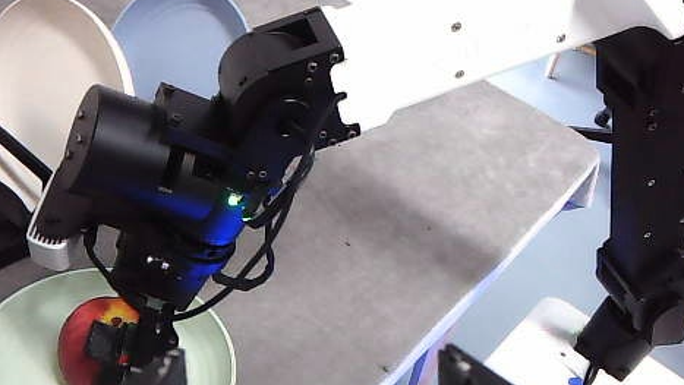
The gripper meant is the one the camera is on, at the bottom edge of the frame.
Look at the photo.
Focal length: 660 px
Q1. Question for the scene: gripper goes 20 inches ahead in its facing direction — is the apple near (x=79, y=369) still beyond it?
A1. no

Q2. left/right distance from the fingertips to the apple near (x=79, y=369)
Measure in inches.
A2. My estimate is 6.6 inches left.

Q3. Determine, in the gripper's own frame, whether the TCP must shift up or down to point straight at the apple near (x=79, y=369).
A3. It's down.

